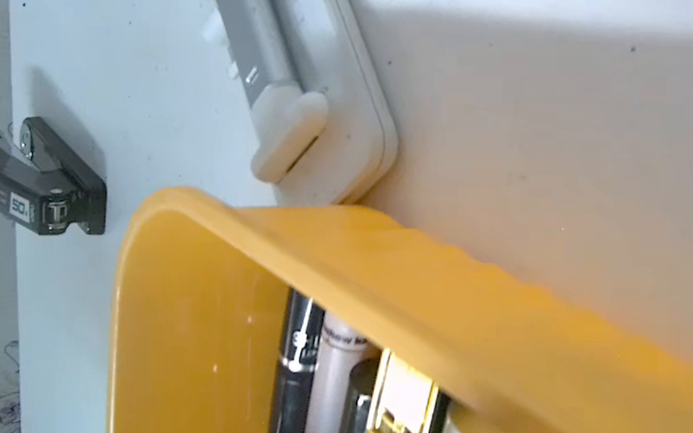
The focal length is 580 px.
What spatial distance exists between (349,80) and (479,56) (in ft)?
0.154

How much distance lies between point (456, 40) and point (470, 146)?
2.9 centimetres

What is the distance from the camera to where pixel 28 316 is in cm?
58.4

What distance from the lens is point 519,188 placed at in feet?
0.495

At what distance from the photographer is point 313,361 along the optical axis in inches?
8.29

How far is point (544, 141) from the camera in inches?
5.60

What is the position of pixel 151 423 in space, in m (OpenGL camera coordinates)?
(-0.055, -0.059, -0.212)

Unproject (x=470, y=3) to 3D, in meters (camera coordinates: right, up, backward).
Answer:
(0.035, 0.056, -0.160)

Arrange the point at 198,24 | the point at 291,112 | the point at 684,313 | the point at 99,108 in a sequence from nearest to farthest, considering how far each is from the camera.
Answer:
the point at 684,313 < the point at 291,112 < the point at 198,24 < the point at 99,108

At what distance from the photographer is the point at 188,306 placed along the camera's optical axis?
20.5 centimetres

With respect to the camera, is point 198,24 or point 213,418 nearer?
point 213,418

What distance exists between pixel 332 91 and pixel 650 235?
11.1cm

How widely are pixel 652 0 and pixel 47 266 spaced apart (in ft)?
1.666

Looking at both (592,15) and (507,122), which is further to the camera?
(507,122)

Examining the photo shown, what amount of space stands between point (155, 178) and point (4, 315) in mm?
400

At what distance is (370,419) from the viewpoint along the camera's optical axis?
0.175 meters

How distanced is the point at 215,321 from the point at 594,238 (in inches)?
5.03

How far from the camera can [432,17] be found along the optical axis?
17.3 centimetres

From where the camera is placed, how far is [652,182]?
118 millimetres

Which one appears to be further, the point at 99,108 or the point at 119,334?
the point at 99,108

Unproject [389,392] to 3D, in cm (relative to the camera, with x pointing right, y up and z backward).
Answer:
(1.3, -4.5, -16.7)

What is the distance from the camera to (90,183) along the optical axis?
1.374 feet

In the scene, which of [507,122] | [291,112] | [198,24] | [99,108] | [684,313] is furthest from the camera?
[99,108]
